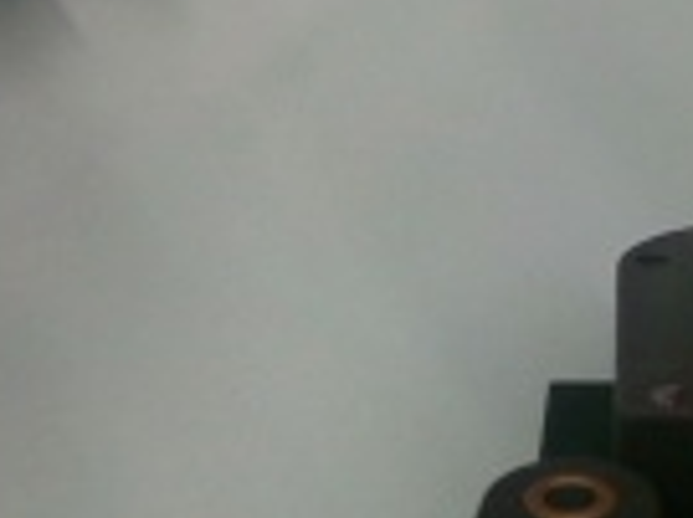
the surface at column 510, row 176 distance from viewpoint = 13 centimeters
the surface at column 587, row 387 → the surface at column 510, row 176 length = 5 centimeters
depth to the surface at column 587, row 387 = 9 centimeters
the surface at column 79, row 48 observed depth = 15 centimeters
